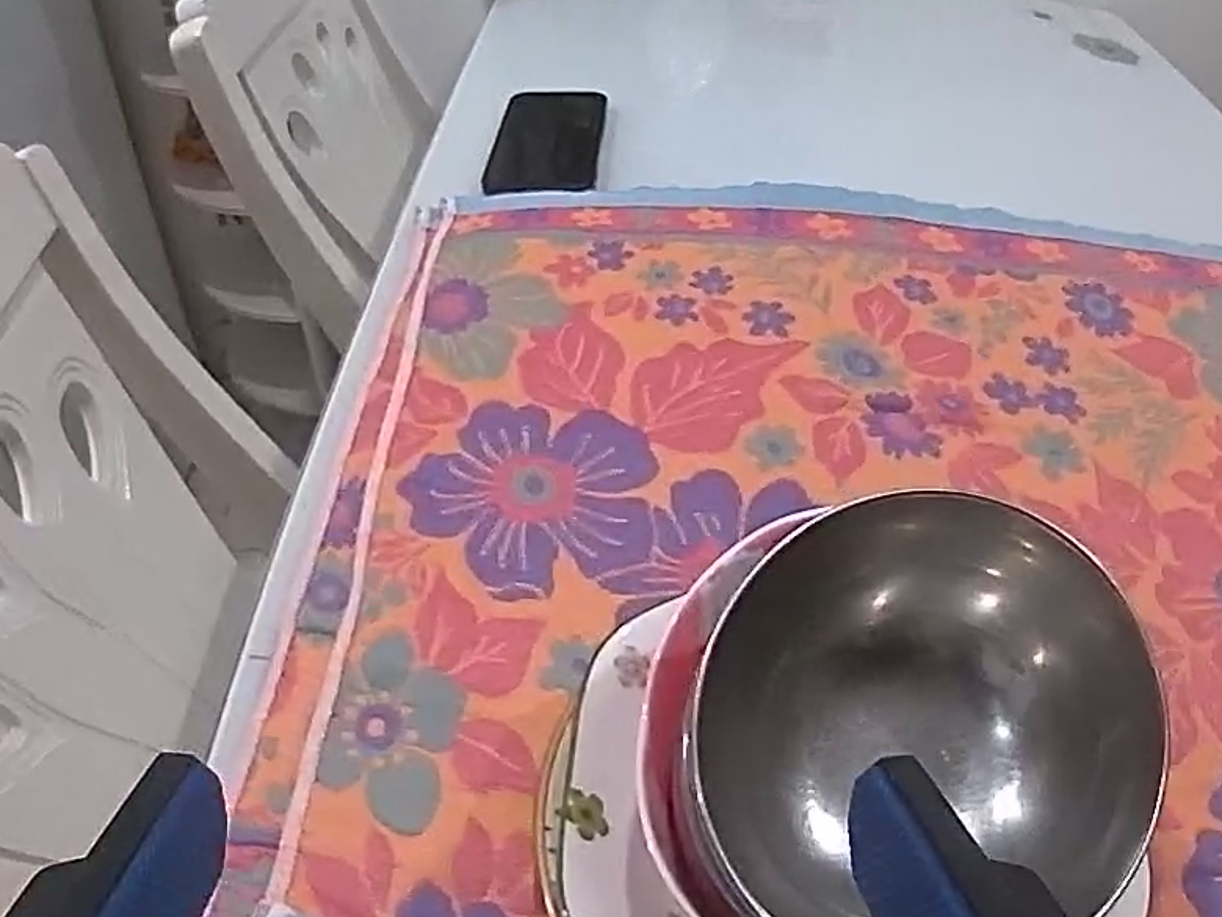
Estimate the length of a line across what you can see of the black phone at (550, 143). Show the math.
Physical span ~ 8.0 cm
Endpoints: (492, 143), (602, 143)
Apparent span = 602 - 492 = 110 px
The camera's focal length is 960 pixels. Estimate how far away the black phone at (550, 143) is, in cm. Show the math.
Depth = focal length * physical span / apparent span = 960 * 8.0 / 110 = 69.8 cm
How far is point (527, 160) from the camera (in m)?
0.648
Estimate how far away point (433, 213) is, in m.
0.606
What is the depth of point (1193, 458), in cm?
41.9
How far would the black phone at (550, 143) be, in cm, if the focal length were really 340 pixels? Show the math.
Depth = focal length * physical span / apparent span = 340 * 8.0 / 110 = 24.7 cm
